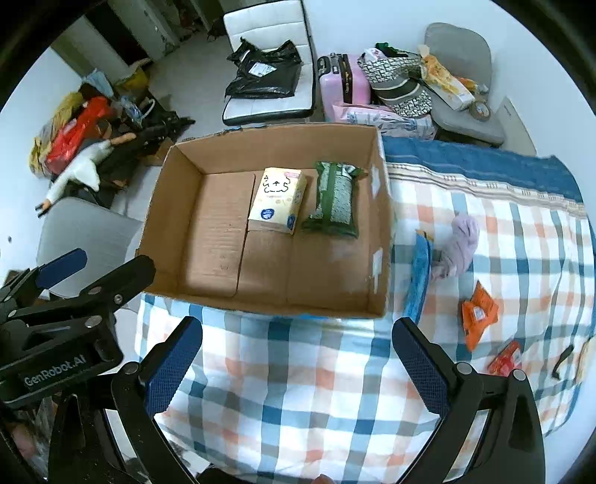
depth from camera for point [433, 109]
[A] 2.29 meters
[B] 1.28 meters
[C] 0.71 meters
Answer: [C]
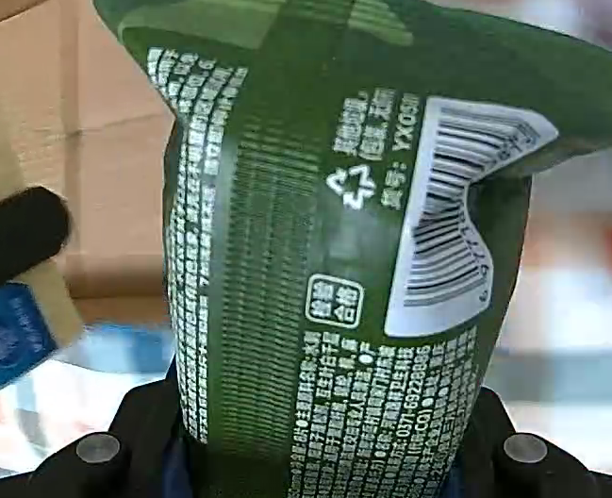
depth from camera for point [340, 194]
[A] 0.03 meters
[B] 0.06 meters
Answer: [B]
